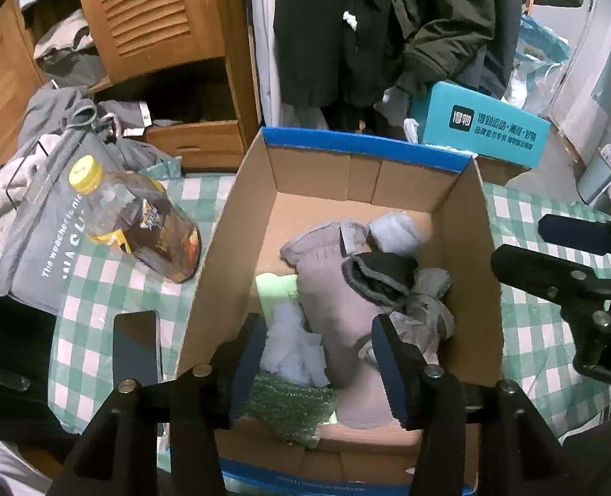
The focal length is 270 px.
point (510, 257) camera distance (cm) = 9.2
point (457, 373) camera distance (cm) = 19.3
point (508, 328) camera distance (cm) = 25.1
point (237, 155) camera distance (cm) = 77.0
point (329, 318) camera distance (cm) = 22.9
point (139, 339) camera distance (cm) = 26.9
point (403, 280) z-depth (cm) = 22.0
